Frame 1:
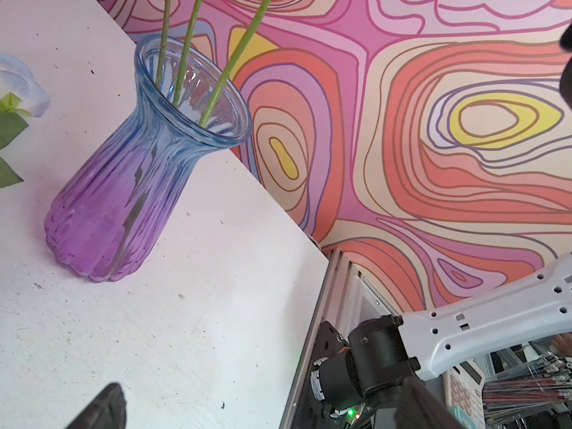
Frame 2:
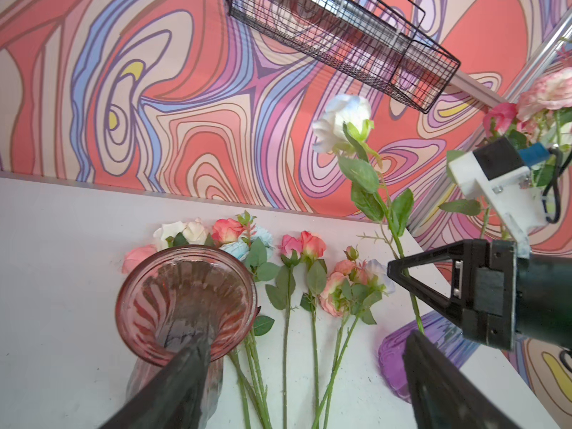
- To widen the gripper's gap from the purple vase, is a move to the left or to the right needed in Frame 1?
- Right
